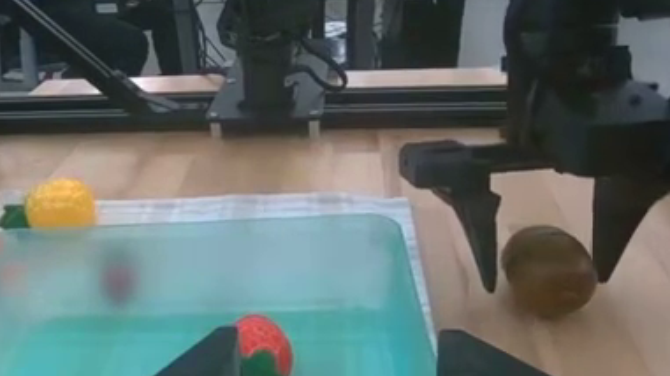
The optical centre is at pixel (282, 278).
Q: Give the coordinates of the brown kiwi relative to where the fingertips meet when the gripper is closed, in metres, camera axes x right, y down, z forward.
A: (0.156, -0.030, 0.244)
